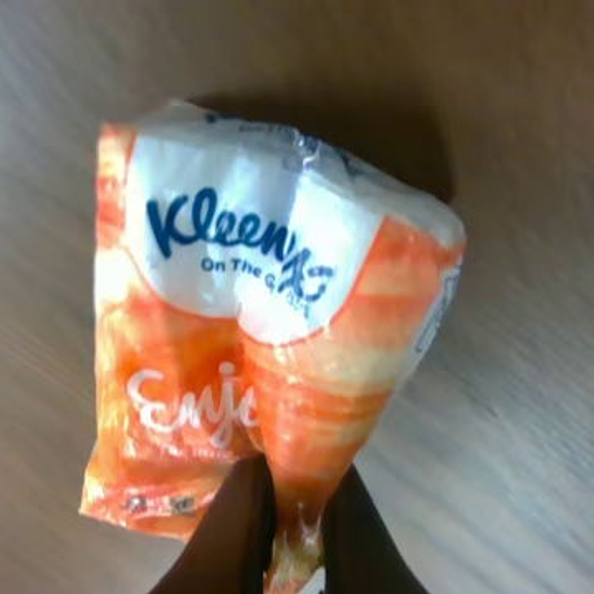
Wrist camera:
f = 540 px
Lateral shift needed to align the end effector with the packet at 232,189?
Seen from the wrist camera, the packet at 232,189 is offset from the fingertips by 0.7 centimetres left.
